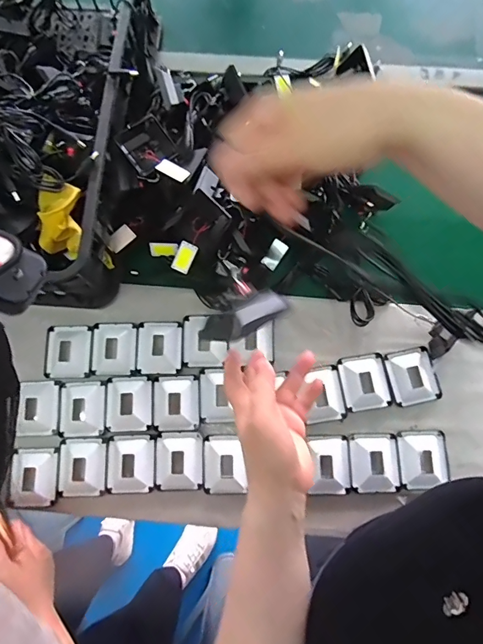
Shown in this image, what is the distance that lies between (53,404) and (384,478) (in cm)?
48.6

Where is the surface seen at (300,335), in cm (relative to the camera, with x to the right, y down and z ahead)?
(9.2, 2.1, 64.5)

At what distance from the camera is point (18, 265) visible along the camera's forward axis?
1.020ft

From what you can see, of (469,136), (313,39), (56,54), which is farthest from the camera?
(313,39)

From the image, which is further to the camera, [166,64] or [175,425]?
[166,64]

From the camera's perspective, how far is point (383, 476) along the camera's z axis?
0.573m

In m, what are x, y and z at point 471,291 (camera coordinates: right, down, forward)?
(0.405, -0.054, 0.726)

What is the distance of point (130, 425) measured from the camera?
0.594 metres

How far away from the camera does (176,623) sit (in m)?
1.015

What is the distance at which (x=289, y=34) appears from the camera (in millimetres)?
825

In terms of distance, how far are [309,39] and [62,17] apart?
47.0 centimetres

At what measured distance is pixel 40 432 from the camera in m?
0.594

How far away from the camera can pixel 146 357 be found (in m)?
0.618

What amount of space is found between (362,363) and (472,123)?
41.5 cm

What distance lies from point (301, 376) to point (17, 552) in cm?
37.5

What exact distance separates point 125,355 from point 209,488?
228mm

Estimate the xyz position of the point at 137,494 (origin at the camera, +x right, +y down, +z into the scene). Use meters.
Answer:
(-0.146, 0.242, 0.580)

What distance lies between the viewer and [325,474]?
1.904 feet

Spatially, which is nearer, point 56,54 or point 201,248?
point 201,248

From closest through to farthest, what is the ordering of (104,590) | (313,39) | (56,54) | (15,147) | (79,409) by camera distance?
(15,147), (79,409), (56,54), (313,39), (104,590)

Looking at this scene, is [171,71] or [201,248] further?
[171,71]

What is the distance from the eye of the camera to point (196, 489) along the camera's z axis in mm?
579

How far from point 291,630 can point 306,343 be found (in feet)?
1.297
